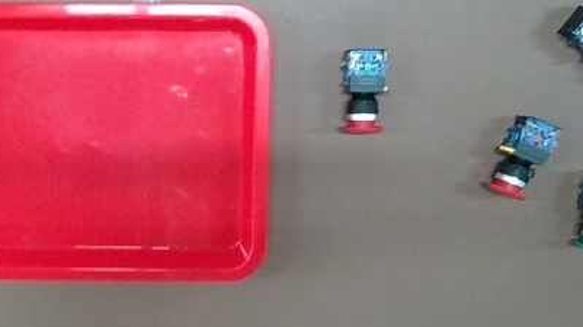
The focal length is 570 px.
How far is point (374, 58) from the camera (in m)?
0.514
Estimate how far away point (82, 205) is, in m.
0.566
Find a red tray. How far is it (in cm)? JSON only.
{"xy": [92, 137], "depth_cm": 55.3}
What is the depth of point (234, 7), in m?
0.506
